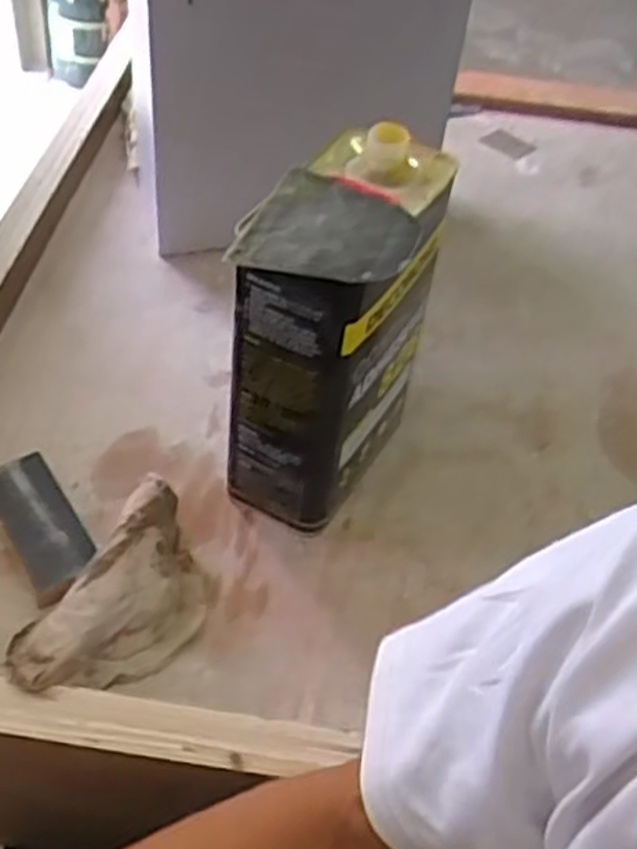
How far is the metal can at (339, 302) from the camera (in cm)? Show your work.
Edges: (385, 120), (300, 529)
True span ≈ 30.3 cm
Span in pixels = √((385 - 300)² + (529 - 120)²) = 418 px
Focal length ≈ 900 px
Depth = focal length · true span / span in pixels = 900 · 30.3 / 418 = 65.2 cm
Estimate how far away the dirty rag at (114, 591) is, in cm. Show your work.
Edges: (176, 494), (17, 686)
True span ≈ 16.7 cm
Span in pixels = √((176 - 17)² + (686 - 494)²) = 249 px
Depth = focal length · true span / span in pixels = 900 · 16.7 / 249 = 60.4 cm
